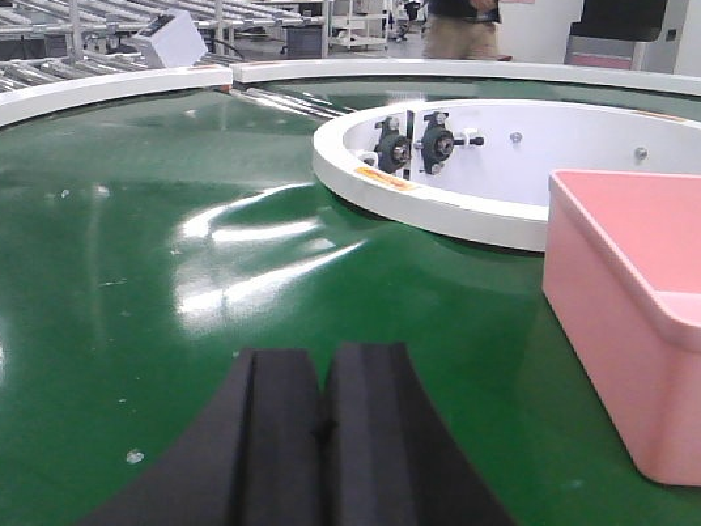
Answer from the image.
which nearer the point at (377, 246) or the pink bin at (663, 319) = The pink bin at (663, 319)
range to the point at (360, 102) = 126.7 cm
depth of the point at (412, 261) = 58.8 cm
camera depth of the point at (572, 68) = 155.8 cm
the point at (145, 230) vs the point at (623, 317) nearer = The point at (623, 317)
